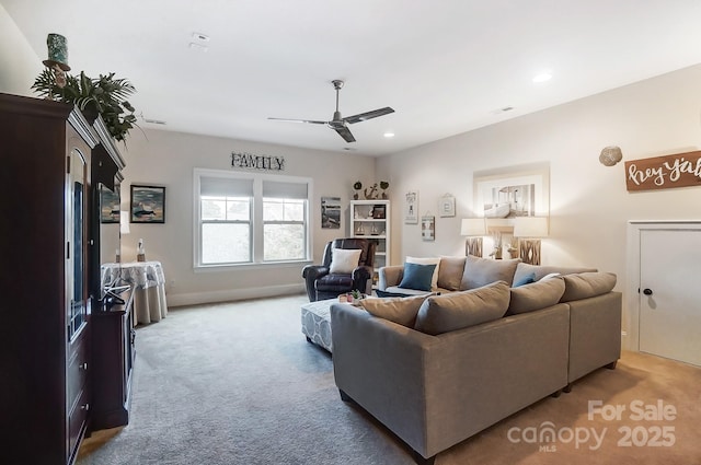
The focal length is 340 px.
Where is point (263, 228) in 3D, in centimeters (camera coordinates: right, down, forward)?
(-155, -8, 612)

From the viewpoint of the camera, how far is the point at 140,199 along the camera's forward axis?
5.12 metres

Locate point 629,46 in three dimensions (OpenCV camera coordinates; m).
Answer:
(2.24, -1.50, 2.77)

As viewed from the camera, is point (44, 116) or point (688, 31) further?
point (688, 31)

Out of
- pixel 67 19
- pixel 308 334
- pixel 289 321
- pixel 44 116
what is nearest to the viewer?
pixel 44 116

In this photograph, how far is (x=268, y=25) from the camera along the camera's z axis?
2.47 meters

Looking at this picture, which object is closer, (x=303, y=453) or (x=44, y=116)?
(x=44, y=116)

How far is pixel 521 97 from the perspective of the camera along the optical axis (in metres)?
3.90

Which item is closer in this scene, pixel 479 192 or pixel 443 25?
pixel 443 25

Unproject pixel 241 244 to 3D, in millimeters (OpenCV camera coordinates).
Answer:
(-1901, 210, 6012)

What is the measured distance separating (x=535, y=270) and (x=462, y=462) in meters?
2.55

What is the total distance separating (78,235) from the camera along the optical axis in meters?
1.93

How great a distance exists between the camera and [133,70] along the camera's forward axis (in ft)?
10.5

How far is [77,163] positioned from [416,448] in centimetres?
233

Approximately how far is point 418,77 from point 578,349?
2.73 m

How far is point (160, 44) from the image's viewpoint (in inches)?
108

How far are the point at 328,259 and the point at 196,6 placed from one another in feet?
13.4

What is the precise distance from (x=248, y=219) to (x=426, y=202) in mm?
3145

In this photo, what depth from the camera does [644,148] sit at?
3451 mm

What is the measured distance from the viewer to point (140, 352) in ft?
11.4

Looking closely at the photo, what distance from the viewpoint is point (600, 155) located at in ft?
12.4

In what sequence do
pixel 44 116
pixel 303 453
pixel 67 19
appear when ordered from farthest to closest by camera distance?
pixel 67 19
pixel 303 453
pixel 44 116

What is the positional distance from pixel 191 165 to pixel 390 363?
484cm
